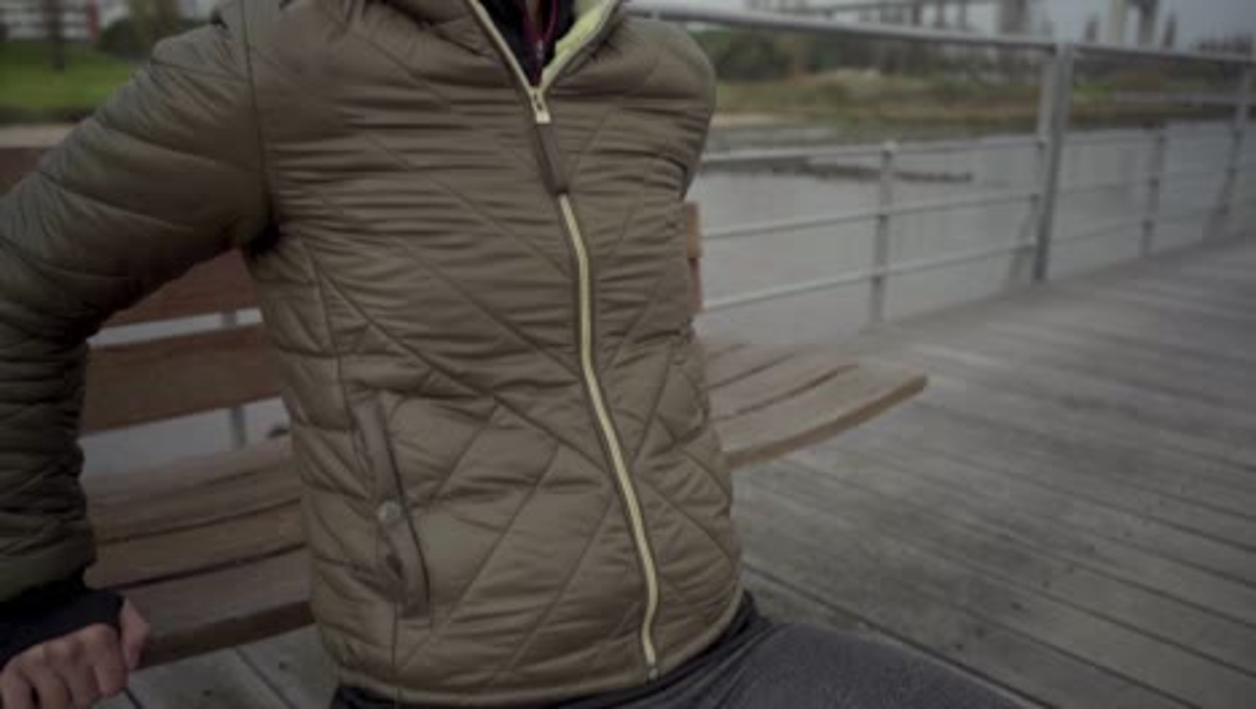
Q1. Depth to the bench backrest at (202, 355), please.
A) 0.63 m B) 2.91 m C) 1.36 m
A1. B

